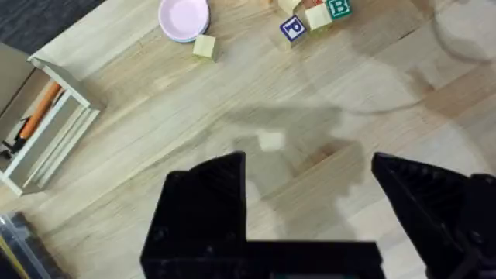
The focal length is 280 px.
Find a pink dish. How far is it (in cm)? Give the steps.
Pixel: (183, 14)
Endpoints: (159, 21), (208, 21)
Size in pixels = 208 − 159 = 49 px
True size ≈ 7.9 cm
Distance = focal length × true size / size in pixels = 280 × 7.9 / 49 = 45.1 cm
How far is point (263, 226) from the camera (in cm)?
43.3
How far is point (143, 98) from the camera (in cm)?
46.4
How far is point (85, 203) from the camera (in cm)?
47.2
